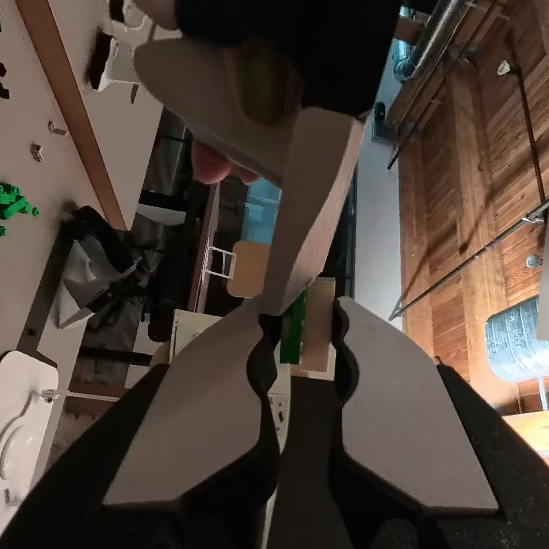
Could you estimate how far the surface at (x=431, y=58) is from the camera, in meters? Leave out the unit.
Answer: 4.78
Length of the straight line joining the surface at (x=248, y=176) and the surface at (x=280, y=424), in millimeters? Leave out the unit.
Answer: 429
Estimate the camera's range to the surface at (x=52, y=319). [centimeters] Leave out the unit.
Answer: 54
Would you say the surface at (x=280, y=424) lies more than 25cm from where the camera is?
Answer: yep
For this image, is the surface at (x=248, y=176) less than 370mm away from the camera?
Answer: yep
